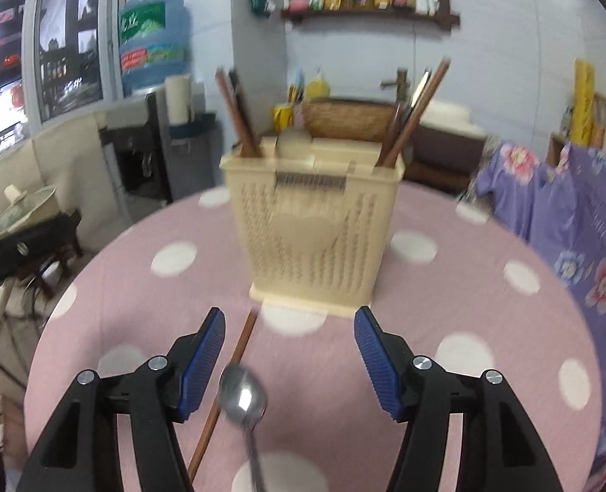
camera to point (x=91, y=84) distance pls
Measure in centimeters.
66.7 cm
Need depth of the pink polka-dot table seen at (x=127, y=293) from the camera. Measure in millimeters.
284 mm
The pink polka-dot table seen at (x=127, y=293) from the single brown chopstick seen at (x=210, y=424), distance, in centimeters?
21.3 cm
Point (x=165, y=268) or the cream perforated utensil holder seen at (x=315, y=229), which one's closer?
the cream perforated utensil holder seen at (x=315, y=229)
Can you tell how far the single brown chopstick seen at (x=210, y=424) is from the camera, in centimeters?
16.3 cm
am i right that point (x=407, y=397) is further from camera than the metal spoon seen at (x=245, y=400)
no
